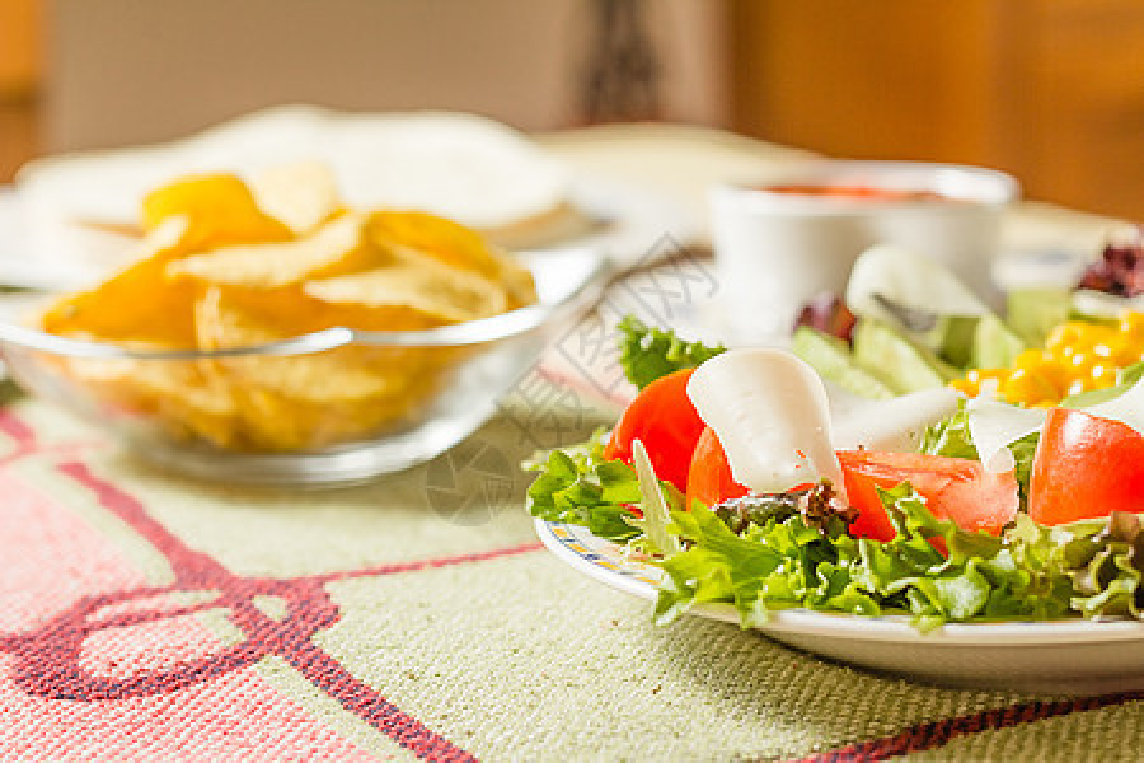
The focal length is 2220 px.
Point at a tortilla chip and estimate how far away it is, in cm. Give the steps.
Position in the image: (283, 258)
Edge pixels: (169, 275), (377, 250)
Size in the image = sqrt((377 - 169)^2 + (275 - 250)^2) = 209 px
True size: about 6.6 cm
Depth = focal length * true size / size in the image = 2220 * 6.6 / 209 = 70.1 cm
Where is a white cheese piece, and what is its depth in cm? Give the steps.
Position in the image: (769, 418)
Edge pixels: (715, 357), (837, 487)
Size in the image = sqrt((837 - 715)^2 + (487 - 357)^2) = 178 px
True size: about 4.3 cm
Depth = focal length * true size / size in the image = 2220 * 4.3 / 178 = 53.6 cm
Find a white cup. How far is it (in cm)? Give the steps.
Position in the image: (845, 225)
Edge pixels: (715, 263), (1018, 192)
Size in the image = sqrt((1018 - 715)^2 + (263 - 192)^2) = 311 px
True size: about 11.8 cm
Depth = focal length * true size / size in the image = 2220 * 11.8 / 311 = 84.2 cm
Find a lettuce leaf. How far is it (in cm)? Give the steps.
Position in the image: (585, 492)
Edge pixels: (527, 466), (631, 515)
Size in the image = sqrt((631 - 527)^2 + (515 - 466)^2) = 115 px
True size: about 2.9 cm
Depth = focal length * true size / size in the image = 2220 * 2.9 / 115 = 56.0 cm
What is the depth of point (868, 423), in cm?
58.2
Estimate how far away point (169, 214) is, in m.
0.721
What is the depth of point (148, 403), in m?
0.707
